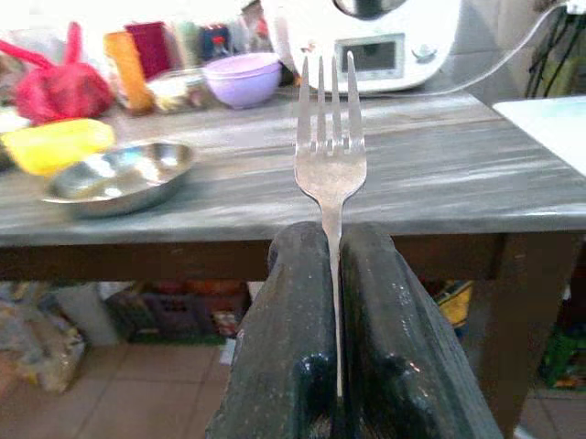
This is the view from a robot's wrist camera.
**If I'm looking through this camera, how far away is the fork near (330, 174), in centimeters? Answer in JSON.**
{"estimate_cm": 12.2}

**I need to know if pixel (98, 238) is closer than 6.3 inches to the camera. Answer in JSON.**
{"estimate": false}

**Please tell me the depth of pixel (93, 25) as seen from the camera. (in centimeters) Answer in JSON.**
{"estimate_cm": 92.6}

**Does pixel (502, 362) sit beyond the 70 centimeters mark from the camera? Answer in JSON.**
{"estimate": false}

